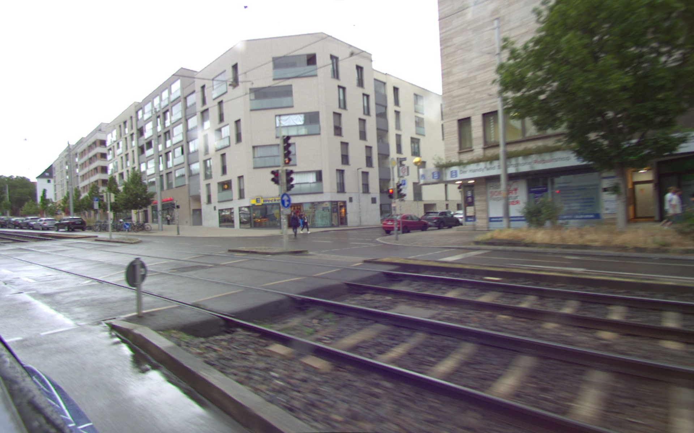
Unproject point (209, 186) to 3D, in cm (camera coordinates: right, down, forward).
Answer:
(-1575, -340, 4295)

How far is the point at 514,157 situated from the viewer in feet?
60.6

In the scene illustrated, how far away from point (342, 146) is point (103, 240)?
76.7 ft

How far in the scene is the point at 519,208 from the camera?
19.4 meters

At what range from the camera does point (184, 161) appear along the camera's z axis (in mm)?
47173

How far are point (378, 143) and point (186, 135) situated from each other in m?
25.0

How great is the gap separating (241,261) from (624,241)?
12183 mm

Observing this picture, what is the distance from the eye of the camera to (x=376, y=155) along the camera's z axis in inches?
1619

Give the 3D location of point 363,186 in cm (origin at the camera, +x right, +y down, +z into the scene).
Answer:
(238, -309, 3964)

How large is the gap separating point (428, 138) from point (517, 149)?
31903mm

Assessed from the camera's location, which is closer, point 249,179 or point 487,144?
point 487,144

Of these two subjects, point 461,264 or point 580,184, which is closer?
point 461,264

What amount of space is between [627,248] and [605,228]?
3.74ft

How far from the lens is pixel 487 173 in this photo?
67.1 ft

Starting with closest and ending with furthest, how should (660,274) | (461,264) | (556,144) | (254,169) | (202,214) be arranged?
1. (660,274)
2. (461,264)
3. (556,144)
4. (254,169)
5. (202,214)

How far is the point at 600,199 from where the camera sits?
17010 mm

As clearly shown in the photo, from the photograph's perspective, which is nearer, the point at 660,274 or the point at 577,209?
the point at 660,274

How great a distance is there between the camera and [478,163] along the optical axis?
19821mm

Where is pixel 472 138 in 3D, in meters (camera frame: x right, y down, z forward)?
(7.58, -4.35, 20.88)

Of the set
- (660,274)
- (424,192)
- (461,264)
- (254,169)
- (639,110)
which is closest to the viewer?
(660,274)

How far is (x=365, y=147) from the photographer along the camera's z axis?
1580 inches

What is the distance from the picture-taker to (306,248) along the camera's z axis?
1331cm

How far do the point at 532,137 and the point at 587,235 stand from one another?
788 cm
